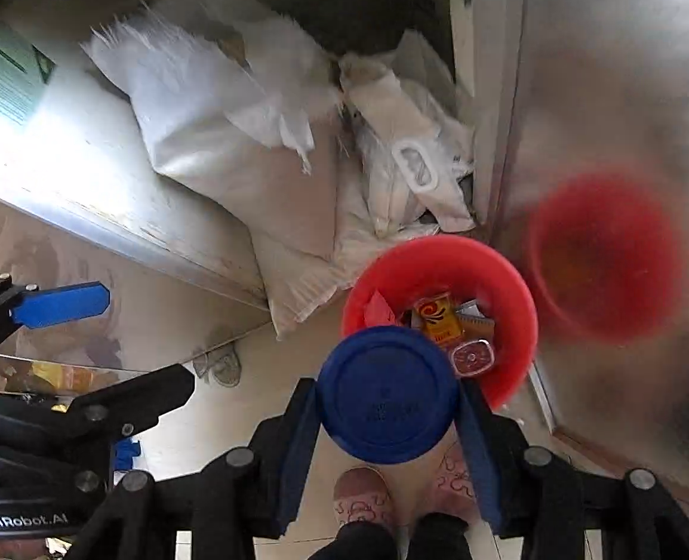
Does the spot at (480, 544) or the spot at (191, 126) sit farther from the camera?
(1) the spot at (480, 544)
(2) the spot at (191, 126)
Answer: 1
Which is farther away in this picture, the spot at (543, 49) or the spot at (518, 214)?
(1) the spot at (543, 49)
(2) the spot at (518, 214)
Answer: 2
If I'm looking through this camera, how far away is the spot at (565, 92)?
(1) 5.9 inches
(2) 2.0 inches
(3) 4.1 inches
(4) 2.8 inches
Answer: 1
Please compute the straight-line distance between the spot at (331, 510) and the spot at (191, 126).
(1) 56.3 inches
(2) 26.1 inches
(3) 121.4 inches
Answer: 2
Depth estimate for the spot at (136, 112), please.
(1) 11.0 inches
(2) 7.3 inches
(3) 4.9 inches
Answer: 1
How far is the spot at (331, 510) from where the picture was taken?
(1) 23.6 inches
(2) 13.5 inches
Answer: 1
